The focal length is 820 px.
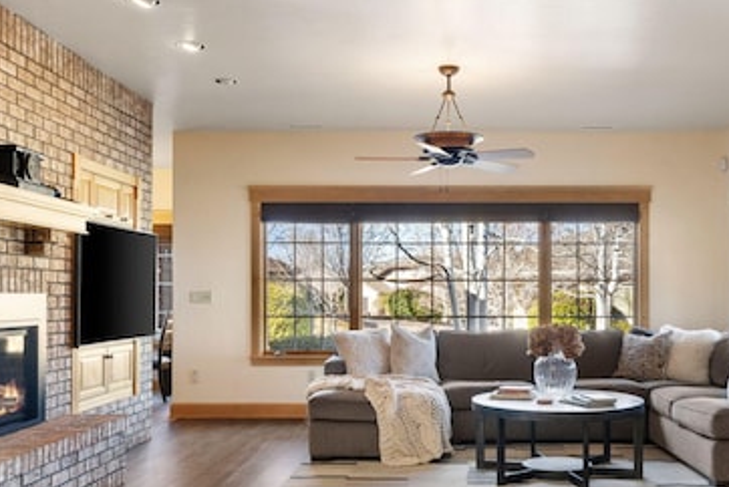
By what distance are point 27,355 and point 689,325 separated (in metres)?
5.76

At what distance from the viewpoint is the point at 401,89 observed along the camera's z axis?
6352 mm

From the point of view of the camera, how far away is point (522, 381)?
686 cm

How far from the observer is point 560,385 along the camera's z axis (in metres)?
5.21

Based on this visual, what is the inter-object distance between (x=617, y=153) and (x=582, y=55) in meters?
2.75

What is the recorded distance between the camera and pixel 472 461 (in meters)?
5.55

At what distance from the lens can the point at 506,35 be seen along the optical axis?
16.1 feet

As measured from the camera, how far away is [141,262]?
6.61 metres

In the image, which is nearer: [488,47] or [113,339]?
[488,47]

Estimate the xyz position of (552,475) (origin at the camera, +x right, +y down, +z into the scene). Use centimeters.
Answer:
(116, 144, 492)

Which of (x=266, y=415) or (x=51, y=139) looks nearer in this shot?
(x=51, y=139)

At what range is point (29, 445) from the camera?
14.2ft

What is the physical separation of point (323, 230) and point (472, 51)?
10.8ft

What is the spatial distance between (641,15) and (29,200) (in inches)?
135

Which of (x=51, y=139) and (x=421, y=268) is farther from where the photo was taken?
(x=421, y=268)

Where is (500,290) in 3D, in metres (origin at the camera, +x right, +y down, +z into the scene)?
(1.35, 0.47, 8.01)

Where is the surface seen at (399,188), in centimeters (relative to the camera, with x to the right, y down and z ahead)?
(35, -53, 798)

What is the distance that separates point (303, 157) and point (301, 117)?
69 centimetres

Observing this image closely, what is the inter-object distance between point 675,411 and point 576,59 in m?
2.49

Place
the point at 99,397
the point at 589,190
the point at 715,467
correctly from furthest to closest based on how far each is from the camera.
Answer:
the point at 589,190, the point at 99,397, the point at 715,467

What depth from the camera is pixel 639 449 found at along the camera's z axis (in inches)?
191

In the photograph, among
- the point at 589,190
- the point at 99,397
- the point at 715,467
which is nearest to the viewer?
the point at 715,467

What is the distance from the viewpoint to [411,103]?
269 inches
